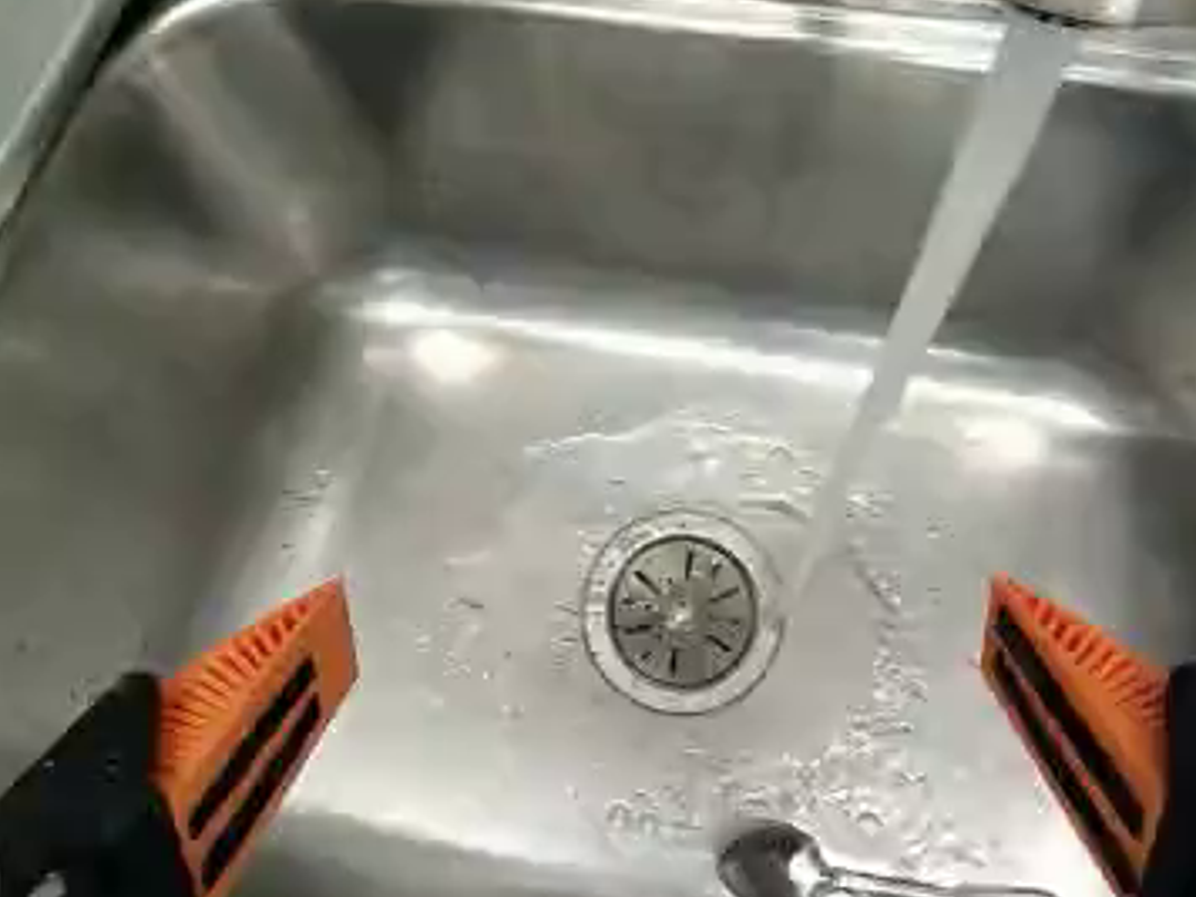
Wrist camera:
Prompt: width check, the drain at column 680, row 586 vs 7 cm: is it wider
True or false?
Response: True

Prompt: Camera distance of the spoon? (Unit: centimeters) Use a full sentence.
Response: The distance between the lens and the spoon is 39.9 cm.

